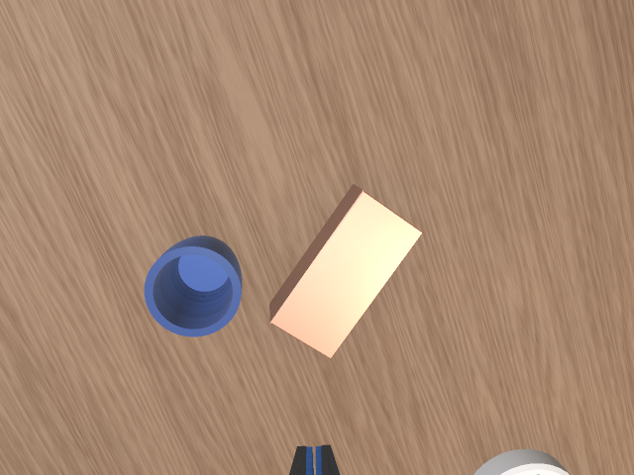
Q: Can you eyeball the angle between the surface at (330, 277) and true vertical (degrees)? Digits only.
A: 90
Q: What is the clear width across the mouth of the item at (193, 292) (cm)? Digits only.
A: 4.3
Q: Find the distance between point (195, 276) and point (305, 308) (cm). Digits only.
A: 7.8
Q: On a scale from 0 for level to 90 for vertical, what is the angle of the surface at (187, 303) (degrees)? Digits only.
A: 83
